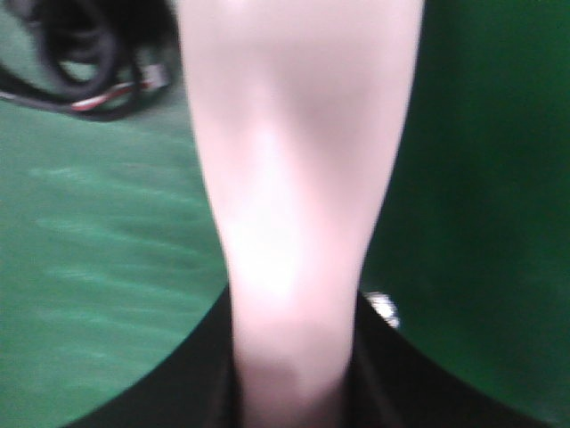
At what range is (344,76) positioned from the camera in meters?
0.073

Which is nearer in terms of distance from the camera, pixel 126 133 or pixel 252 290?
pixel 252 290

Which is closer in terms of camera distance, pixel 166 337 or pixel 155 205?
pixel 155 205

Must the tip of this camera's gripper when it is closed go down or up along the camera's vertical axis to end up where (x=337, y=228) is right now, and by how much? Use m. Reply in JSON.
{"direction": "up", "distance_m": 0.025}

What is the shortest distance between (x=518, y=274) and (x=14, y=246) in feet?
0.631

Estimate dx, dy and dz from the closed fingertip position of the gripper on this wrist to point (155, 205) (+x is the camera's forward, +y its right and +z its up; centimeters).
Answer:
(4.0, -4.8, 2.8)

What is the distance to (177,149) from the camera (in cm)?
15.2

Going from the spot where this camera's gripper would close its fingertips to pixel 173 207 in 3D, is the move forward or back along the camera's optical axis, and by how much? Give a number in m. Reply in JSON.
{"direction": "forward", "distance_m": 0.041}

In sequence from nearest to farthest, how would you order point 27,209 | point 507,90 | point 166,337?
point 507,90 < point 27,209 < point 166,337

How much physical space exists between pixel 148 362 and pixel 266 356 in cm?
12.6

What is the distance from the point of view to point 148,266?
0.564 feet

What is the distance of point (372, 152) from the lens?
8.0 cm

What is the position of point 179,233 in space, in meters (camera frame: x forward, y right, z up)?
(0.166, -0.040, -0.013)

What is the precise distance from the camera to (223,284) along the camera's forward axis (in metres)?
0.175

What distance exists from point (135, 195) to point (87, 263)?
0.121 feet

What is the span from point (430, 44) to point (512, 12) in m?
0.025

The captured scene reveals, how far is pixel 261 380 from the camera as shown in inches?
3.47

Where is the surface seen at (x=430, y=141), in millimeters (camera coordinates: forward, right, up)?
(149, 48, 19)

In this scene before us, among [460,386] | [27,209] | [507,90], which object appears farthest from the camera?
[27,209]

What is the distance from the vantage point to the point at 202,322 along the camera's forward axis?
0.092 meters

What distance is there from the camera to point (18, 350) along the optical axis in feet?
0.627

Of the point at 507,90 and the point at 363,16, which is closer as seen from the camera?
the point at 363,16

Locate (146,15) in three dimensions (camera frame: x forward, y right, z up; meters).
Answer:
(0.134, -0.042, 0.055)

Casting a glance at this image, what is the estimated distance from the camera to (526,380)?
194mm

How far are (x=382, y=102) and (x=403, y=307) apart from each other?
4.78 inches

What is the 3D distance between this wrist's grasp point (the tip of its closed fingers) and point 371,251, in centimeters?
5.7

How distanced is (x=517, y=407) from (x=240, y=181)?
191 millimetres
